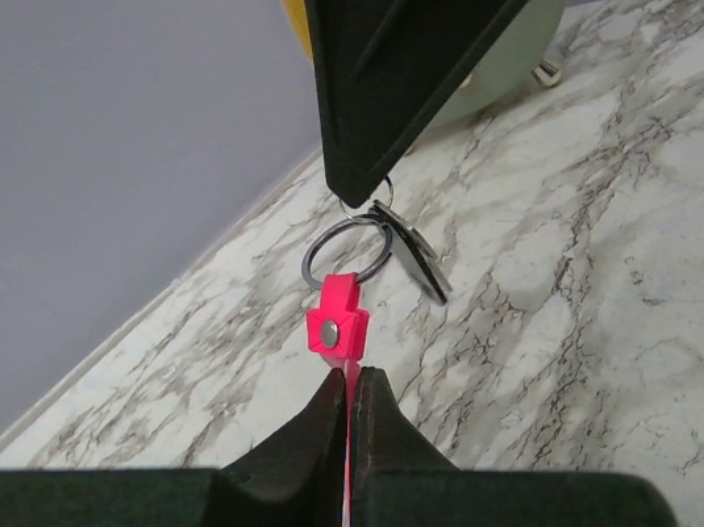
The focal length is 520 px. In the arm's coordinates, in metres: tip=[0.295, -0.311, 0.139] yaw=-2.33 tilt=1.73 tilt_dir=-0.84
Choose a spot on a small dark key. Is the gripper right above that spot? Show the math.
Small dark key: at (415, 258)
Where the gripper would land: (354, 381)
Gap right in the image ≈ 0.023 m
Gap up in the image ≈ 0.044 m
Image right, in the arm's axes = (cos(yaw), sin(yaw)) = (cos(-2.33), sin(-2.33)) = (-0.688, -0.725)
Image up, in the arm's axes = (-sin(yaw), cos(yaw)) = (0.725, -0.688)
Move = gap right × image right + gap up × image up = 0.023 × (-0.688, -0.725) + 0.044 × (0.725, -0.688) = (0.016, -0.047) m
Goal = tip + move = (0.295, -0.311) + (0.016, -0.047) = (0.311, -0.358) m
Length of the move = √(0.016² + (-0.047)²) = 0.050 m
Lined up (within 0.02 m)? 0.050 ≥ 0.02, so no
